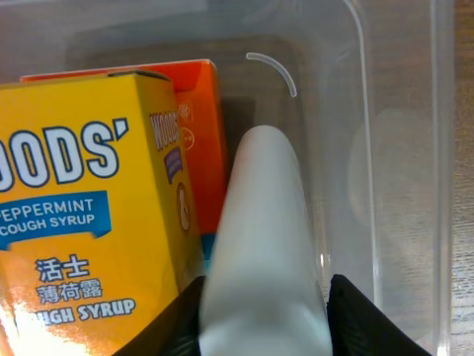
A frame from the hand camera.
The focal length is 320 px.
With a tolerance of 4 centimetres, is the gripper pointed at the container @ column 335, row 65? Return a boolean. Answer: False
With a tolerance of 4 centimetres, is the gripper pointed at the orange box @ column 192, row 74? Return a boolean. Answer: False
How far is the orange box beyond where the jaws currently end, along the gripper axis (centimetres)? Roughly is fine. Spell it out. Answer: Five centimetres.
Forward distance along the approach axis, fingertips to the container @ column 335, row 65 (centimetres)? Roughly is fine. Spell it out. Answer: Ten centimetres.
